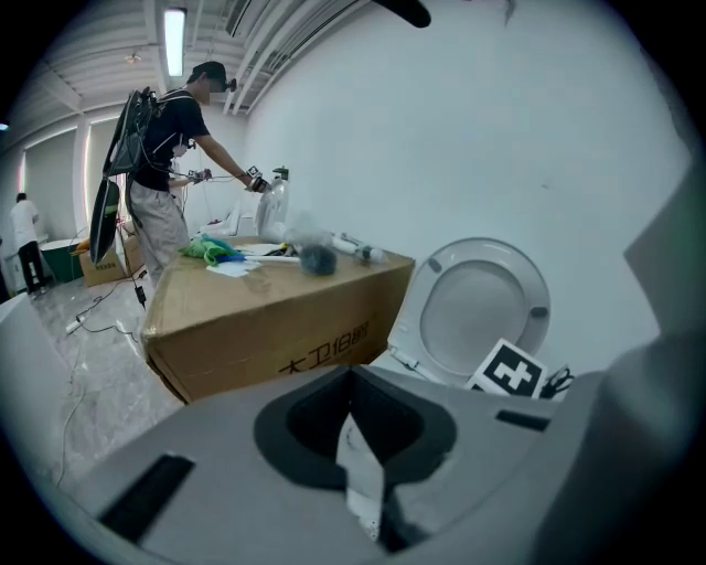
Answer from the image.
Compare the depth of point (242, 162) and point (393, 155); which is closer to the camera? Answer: Point (393, 155).
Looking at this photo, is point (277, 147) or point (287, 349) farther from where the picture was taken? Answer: Point (277, 147).
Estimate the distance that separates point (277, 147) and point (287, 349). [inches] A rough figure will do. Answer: Approx. 75 in.
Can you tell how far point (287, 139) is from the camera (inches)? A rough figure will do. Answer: Approx. 47 in.
